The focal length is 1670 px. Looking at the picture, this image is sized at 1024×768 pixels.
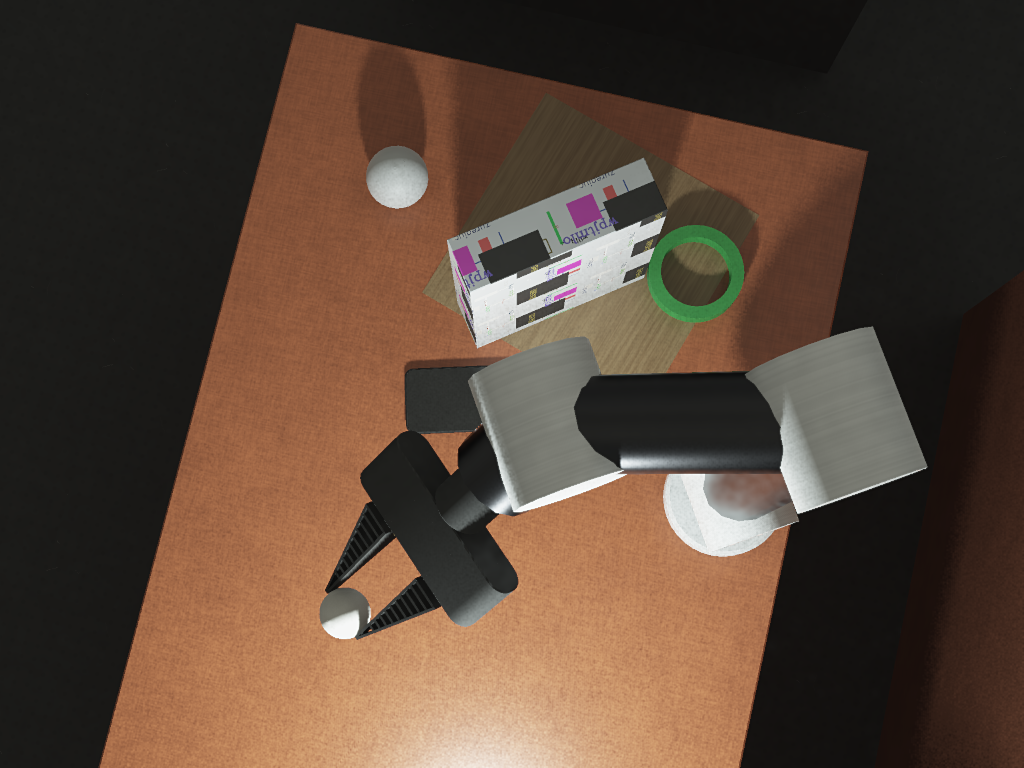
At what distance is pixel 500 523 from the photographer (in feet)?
5.781

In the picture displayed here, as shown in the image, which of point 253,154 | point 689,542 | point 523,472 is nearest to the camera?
point 523,472

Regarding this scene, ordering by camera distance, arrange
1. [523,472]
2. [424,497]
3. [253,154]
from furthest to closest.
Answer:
[253,154]
[424,497]
[523,472]

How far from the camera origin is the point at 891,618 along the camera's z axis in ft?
7.847

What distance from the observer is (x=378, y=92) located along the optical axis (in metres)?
1.834

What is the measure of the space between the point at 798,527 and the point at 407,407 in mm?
848

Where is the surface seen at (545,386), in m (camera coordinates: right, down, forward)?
(0.024, 0.002, 1.184)

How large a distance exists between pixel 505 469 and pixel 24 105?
1572 millimetres

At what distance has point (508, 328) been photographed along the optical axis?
1.754 m

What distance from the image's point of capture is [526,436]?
3.885ft

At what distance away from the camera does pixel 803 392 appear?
1115 millimetres

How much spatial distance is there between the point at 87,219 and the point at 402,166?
0.895m

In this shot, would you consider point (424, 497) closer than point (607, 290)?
Yes

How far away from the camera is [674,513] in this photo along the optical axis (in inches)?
68.05

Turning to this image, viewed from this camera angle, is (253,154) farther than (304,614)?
Yes

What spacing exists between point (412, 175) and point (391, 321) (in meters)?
0.159

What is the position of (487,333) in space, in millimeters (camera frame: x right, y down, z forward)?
(-25, -52, 1731)

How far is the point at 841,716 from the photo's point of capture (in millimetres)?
2371

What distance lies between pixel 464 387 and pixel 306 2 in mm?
992

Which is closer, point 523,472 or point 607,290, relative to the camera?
point 523,472

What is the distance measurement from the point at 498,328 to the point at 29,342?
1.005 m

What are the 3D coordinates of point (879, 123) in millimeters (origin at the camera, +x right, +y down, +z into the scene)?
(552, -392, 2504)

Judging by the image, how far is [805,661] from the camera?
2383 millimetres
